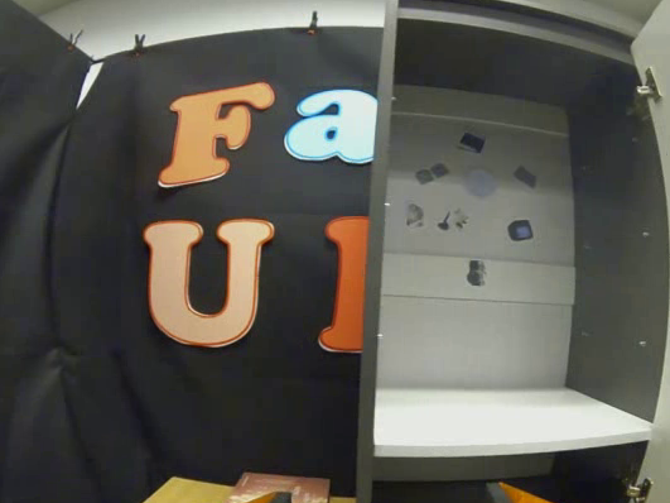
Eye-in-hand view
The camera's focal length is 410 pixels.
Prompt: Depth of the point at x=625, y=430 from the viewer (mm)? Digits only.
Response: 320

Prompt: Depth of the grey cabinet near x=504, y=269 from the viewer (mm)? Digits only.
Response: 617

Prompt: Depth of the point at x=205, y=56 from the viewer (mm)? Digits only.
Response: 937

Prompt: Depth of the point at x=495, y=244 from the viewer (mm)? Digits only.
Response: 633

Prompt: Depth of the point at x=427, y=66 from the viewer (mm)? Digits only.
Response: 594

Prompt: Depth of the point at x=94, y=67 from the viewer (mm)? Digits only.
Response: 936

